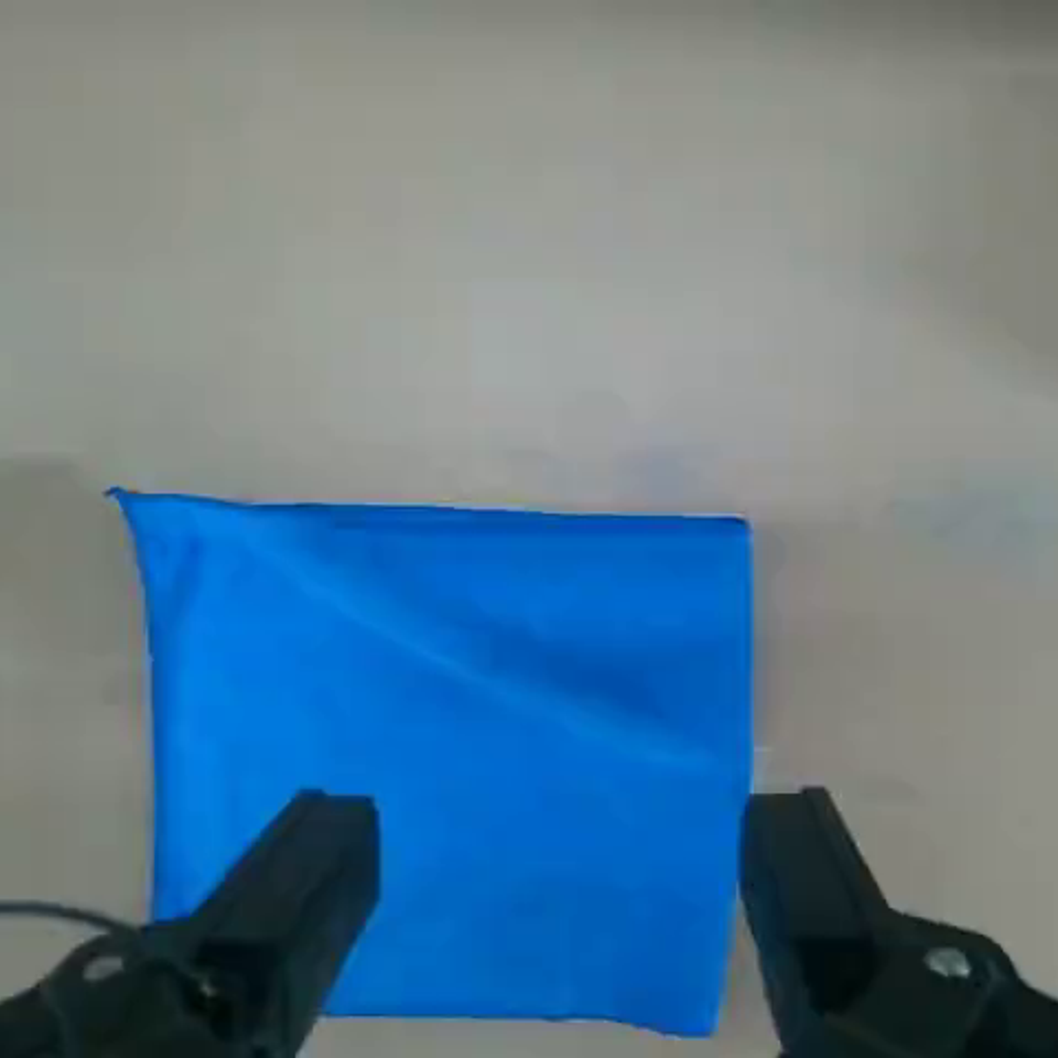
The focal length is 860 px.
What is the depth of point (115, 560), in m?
0.527
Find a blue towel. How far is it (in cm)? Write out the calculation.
Location: (527, 682)
Edges: (155, 752), (747, 778)
Span in pixels = √((747 − 155)² + (778 − 752)²) = 593 px
Actual span ≈ 38.2 cm
Distance = focal length × actual span / span in pixels = 860 × 38.2 / 593 = 55.4 cm
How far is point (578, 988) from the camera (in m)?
0.575
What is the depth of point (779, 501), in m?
0.544
